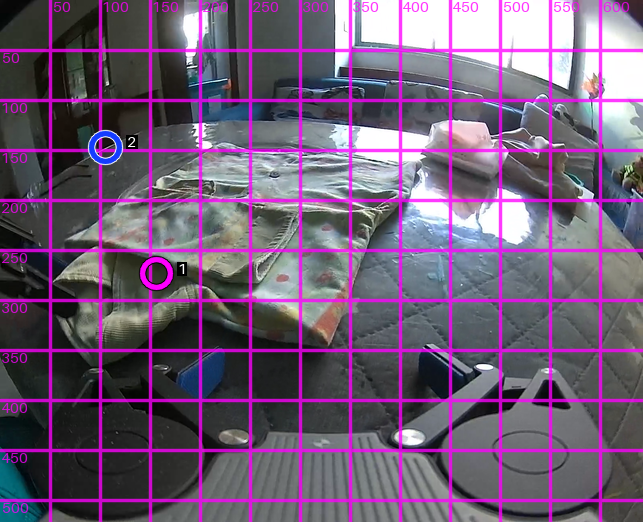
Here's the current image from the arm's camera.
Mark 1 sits 7 inches from the camera.
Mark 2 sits 93 inches from the camera.
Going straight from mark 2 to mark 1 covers 133 inches.
